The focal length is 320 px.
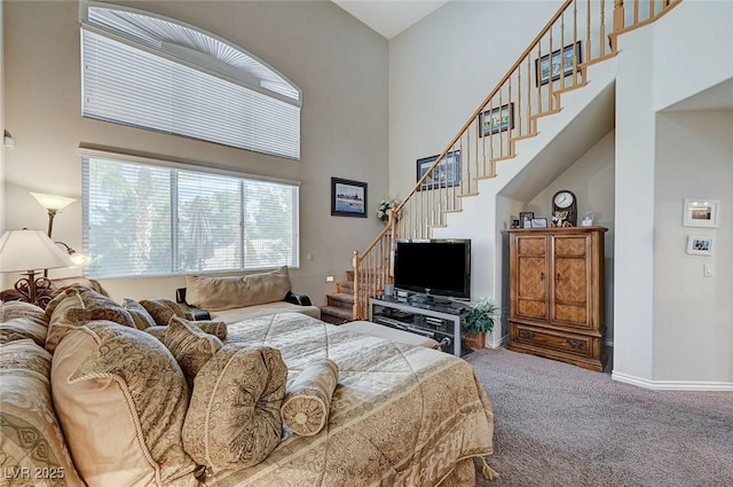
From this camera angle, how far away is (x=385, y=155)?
6.39m

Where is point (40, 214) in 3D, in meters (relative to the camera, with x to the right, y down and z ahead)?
(-3.17, -0.28, 3.10)

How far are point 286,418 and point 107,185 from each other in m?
3.66

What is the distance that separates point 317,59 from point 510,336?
5.12m

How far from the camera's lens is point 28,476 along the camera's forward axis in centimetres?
66

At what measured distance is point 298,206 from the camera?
16.5ft

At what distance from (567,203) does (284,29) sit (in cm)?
473

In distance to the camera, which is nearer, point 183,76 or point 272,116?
point 183,76

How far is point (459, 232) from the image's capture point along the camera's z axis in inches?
168

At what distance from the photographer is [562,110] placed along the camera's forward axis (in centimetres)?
339

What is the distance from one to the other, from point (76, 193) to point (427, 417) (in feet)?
13.0

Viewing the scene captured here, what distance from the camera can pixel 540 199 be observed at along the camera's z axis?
4.46 m

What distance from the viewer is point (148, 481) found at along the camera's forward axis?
88 cm

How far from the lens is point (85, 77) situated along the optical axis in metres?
3.32

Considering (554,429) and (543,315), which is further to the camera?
(543,315)

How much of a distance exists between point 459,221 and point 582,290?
5.18ft

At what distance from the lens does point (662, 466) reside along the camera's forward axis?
6.07 ft

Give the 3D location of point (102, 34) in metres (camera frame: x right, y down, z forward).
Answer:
(-2.81, -2.22, 3.39)

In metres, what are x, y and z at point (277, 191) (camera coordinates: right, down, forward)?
(-1.36, -0.79, 4.86)

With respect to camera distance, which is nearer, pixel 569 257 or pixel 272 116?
pixel 569 257

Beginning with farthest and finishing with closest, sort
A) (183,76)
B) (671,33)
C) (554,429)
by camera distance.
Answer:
(183,76), (671,33), (554,429)

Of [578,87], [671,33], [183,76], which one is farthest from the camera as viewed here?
[183,76]

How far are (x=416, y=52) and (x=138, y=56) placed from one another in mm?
4526
